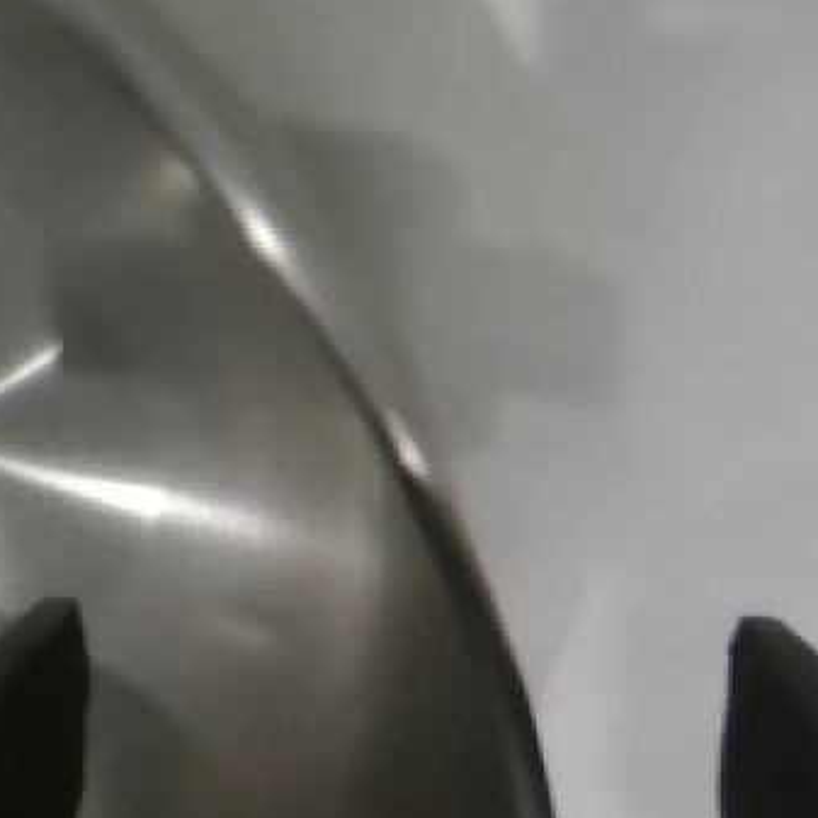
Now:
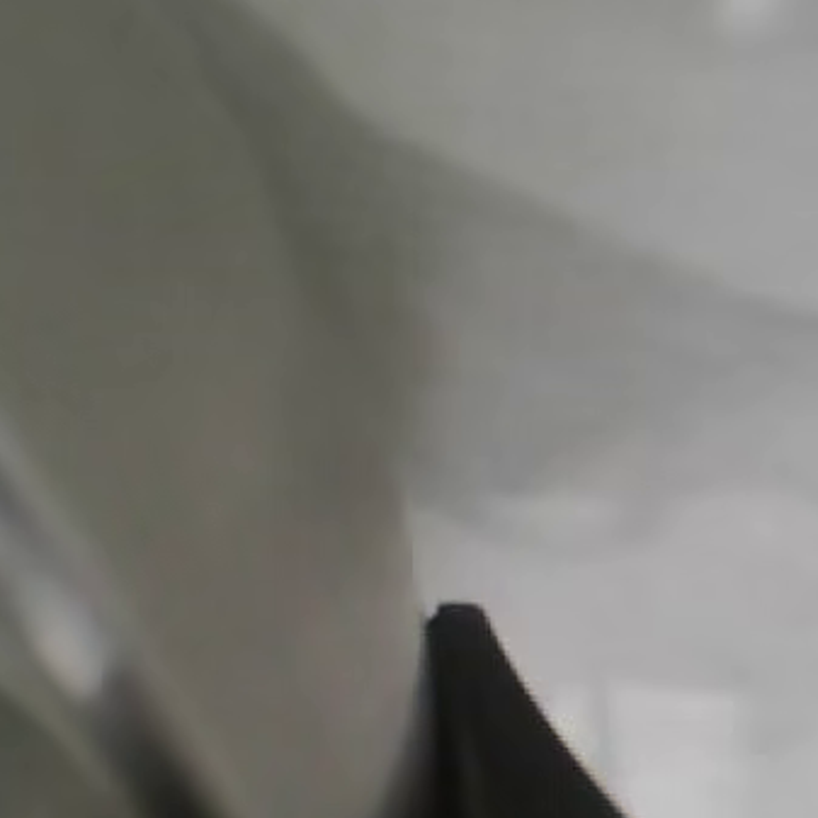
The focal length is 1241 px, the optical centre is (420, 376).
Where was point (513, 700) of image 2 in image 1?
on the gripper
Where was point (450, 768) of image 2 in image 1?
on the gripper
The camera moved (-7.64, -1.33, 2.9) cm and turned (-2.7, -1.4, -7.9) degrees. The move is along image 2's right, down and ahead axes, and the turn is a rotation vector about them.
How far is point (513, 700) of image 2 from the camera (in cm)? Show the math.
In image 1: it moves with the camera, so can't triangulate
Depth by eye ≈ 10.2 cm
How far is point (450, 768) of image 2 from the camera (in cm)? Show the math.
In image 1: it moves with the camera, so can't triangulate
Depth by eye ≈ 9.3 cm
